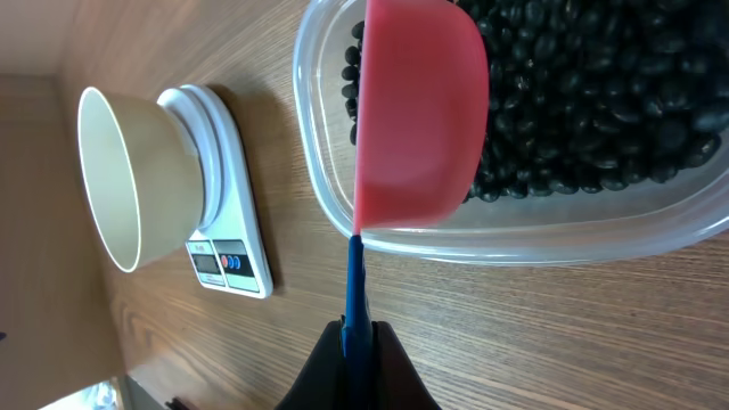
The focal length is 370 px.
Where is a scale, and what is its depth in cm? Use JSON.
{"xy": [223, 244], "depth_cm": 37.4}
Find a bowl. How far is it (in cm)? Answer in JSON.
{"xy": [140, 161], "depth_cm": 27.7}
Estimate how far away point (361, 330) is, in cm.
7.7
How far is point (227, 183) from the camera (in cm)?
34.1
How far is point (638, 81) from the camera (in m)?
0.121
